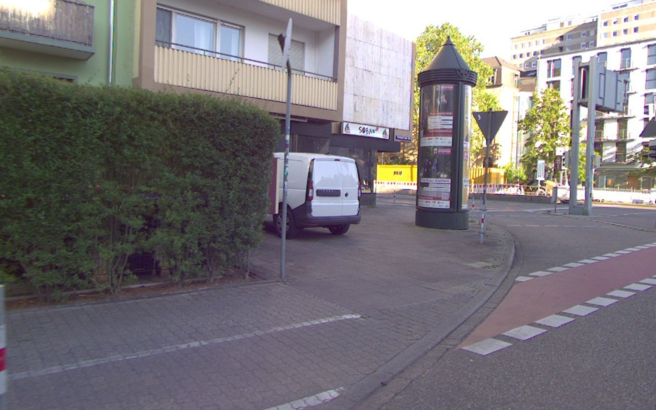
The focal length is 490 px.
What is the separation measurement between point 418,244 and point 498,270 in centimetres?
219

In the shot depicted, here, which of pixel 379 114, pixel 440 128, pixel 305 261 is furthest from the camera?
pixel 379 114

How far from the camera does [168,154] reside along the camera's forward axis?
5.91 metres

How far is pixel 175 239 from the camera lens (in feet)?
19.9

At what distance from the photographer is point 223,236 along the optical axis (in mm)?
6489

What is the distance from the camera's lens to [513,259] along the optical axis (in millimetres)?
9639

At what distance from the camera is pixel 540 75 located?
68.5 m

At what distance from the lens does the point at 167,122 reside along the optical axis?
576cm

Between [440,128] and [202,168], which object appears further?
[440,128]

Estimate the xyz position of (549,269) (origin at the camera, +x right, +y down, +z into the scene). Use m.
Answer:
(3.83, 1.07, 8.76)

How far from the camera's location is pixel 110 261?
576cm

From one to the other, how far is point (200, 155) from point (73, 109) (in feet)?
5.09

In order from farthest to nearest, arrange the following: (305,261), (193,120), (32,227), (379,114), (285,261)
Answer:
(379,114), (305,261), (285,261), (193,120), (32,227)

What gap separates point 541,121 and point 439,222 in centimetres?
5231

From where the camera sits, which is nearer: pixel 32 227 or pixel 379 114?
pixel 32 227

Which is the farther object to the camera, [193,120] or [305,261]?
[305,261]

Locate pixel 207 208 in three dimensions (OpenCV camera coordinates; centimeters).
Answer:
(-156, 4, 630)

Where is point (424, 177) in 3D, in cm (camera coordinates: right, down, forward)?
(279, -76, 1447)

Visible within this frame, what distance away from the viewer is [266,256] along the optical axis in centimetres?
835

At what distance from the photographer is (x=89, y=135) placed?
526 cm

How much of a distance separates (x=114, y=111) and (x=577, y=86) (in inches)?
938

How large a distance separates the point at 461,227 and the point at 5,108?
11.9 metres

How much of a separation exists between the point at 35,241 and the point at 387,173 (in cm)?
4954
